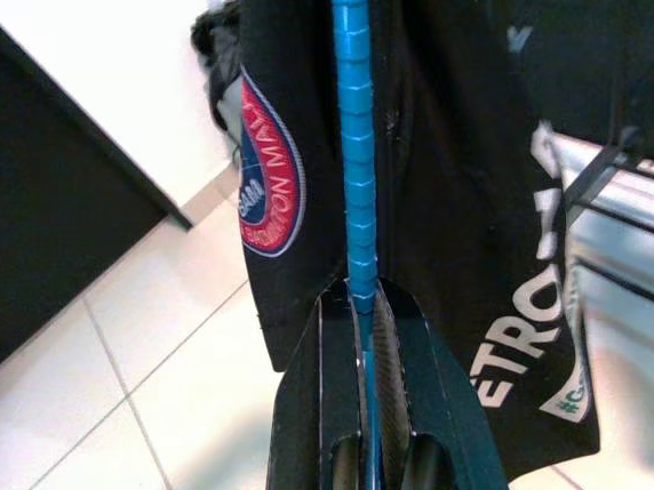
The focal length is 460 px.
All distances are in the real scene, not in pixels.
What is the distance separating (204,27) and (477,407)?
47.21 inches

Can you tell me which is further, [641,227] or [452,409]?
[641,227]

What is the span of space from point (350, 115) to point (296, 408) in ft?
0.163

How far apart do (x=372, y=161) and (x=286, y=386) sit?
0.043 meters

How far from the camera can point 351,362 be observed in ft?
0.243

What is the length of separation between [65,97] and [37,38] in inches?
5.21

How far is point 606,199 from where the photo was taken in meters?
0.901

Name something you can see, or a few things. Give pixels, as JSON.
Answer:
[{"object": "blue hanger", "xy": [351, 134]}]

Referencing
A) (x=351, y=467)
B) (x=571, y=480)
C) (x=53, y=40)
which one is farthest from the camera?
(x=53, y=40)

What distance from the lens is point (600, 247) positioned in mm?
858

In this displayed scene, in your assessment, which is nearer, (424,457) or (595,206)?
(424,457)

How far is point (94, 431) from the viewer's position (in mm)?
1078

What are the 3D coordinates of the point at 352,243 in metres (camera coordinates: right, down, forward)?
(0.005, 0.000, 0.091)

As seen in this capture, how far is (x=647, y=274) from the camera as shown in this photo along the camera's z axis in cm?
80.2

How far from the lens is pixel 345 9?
0.075 m

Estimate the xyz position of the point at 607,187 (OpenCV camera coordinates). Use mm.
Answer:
(560, -115, 916)

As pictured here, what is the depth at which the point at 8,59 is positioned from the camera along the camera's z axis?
3.281ft

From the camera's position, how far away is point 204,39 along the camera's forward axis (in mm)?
1100
